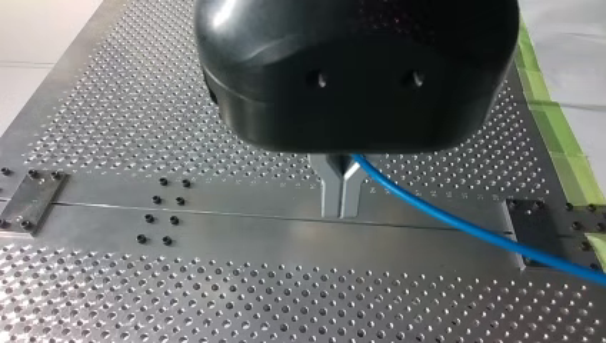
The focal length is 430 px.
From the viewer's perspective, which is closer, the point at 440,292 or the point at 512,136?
the point at 440,292

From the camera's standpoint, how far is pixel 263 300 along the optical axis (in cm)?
46.9

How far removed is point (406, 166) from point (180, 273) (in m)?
0.327

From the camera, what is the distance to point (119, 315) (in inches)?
17.95

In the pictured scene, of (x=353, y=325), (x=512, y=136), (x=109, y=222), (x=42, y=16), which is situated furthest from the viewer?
(x=42, y=16)

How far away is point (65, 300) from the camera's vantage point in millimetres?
465

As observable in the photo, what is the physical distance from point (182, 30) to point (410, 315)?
2.149 ft

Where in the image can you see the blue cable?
(460, 225)

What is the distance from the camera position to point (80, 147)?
0.613m

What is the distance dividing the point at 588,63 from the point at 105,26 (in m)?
0.893

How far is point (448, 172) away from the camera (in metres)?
0.598

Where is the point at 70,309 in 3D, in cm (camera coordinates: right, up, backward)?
(-25.0, -13.1, -45.9)

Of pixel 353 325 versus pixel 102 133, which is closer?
pixel 353 325

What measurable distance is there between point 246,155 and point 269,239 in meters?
0.147

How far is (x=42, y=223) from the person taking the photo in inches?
20.81

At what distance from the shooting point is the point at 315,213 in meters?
0.547

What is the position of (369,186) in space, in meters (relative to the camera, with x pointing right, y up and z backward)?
(0.082, -0.002, -0.579)

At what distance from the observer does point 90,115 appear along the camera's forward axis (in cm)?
65.9
